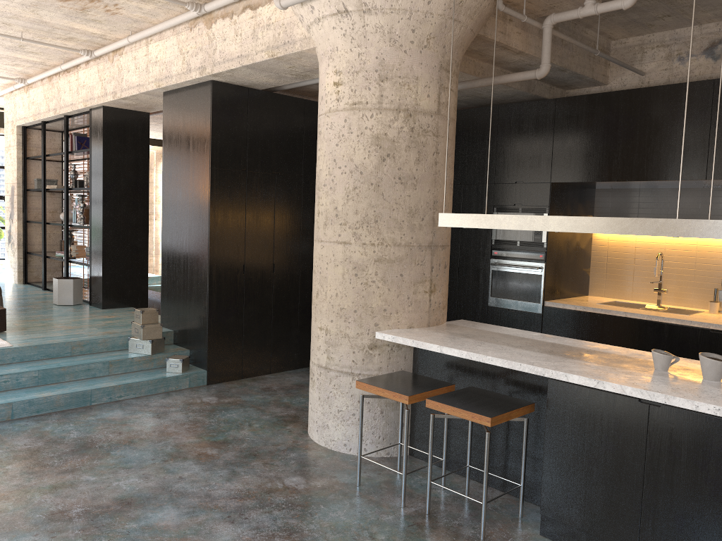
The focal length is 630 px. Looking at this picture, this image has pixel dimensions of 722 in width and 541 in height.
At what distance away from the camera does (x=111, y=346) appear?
248 inches

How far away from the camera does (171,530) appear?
11.2 feet

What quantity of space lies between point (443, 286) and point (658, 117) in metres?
2.66

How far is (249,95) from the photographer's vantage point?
6.35 metres

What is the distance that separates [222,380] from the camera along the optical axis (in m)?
6.42

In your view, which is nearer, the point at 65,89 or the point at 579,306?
the point at 579,306

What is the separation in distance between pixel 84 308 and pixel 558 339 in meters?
6.18

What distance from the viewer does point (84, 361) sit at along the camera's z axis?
19.3 feet

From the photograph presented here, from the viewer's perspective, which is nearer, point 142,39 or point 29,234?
point 142,39

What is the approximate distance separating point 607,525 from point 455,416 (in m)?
0.96

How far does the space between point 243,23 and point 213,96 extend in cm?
91

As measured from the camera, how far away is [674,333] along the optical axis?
5561mm

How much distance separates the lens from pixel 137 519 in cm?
352

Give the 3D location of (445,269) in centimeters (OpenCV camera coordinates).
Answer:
(65, -1, 477)

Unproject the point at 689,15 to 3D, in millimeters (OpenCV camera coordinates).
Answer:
(3153, -2450, 5995)

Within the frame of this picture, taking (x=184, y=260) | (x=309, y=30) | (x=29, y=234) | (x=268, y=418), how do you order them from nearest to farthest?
(x=309, y=30) → (x=268, y=418) → (x=184, y=260) → (x=29, y=234)

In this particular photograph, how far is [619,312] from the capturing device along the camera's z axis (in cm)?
593

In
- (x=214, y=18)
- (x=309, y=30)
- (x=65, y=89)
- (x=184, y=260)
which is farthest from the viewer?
(x=65, y=89)

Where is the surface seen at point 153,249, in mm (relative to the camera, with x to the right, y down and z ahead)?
(-4959, -497, 14932)

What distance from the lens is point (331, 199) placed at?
15.1 ft

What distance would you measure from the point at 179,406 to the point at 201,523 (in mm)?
2215

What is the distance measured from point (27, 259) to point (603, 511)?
990cm

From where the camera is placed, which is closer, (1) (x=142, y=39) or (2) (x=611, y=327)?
(2) (x=611, y=327)
